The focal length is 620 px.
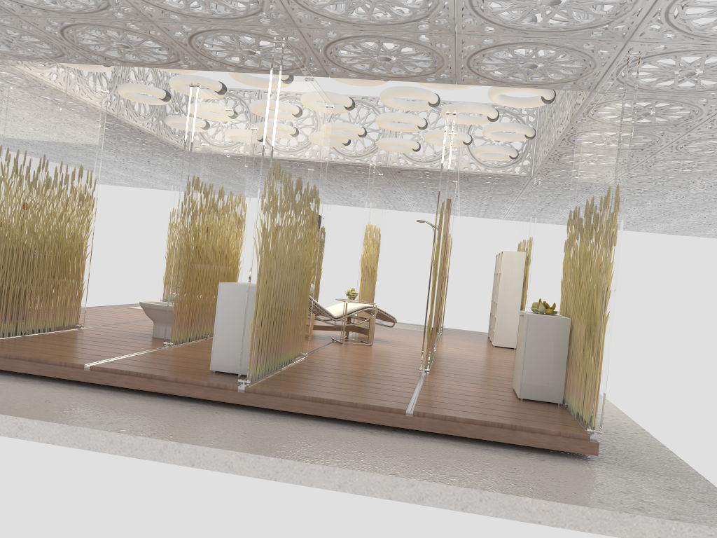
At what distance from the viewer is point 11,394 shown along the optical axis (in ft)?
14.2

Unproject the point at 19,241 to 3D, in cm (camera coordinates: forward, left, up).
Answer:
(564, 308, 25)

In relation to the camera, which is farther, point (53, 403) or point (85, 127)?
point (85, 127)

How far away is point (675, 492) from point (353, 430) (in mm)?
2025

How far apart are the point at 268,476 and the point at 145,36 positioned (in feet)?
13.1

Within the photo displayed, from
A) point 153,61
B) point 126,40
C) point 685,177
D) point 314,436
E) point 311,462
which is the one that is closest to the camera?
point 311,462

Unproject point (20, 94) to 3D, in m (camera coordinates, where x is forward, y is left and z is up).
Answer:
(5.46, 2.97, 1.53)

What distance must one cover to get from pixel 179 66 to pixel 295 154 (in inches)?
77.7

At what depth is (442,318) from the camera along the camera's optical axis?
1041 cm

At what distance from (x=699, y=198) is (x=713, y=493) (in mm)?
8428

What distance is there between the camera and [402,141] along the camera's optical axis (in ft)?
32.5

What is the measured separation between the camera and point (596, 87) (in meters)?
5.57

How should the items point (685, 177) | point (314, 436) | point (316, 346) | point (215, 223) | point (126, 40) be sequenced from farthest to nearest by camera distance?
point (685, 177) → point (316, 346) → point (215, 223) → point (126, 40) → point (314, 436)

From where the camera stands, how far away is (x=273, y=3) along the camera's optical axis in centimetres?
448

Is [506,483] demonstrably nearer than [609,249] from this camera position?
Yes

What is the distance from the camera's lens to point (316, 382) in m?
5.08

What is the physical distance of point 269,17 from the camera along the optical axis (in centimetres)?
475

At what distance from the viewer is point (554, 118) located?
328 inches

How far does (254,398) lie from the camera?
452 centimetres

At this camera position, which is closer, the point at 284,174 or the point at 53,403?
the point at 53,403

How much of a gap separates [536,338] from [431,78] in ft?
8.58

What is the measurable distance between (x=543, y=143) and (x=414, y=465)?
22.4 feet

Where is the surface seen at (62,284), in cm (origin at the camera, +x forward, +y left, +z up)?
(631, 301, -16)
